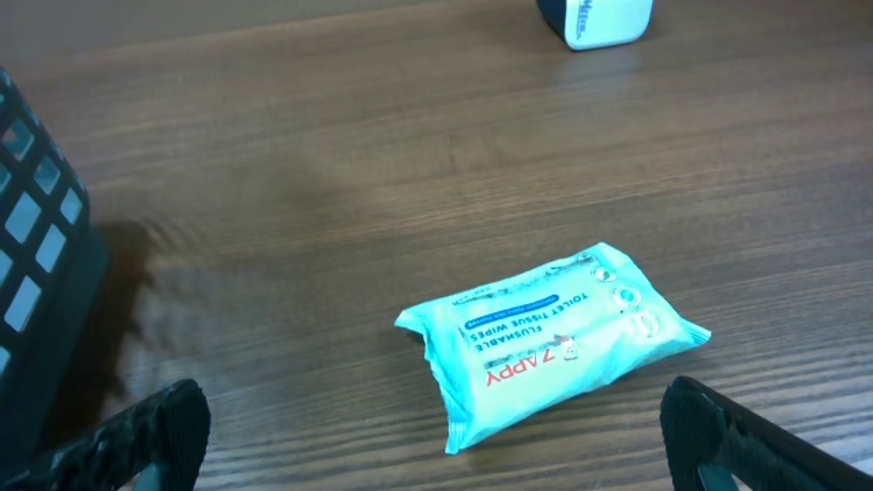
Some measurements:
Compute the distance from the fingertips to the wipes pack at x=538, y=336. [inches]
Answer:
4.7
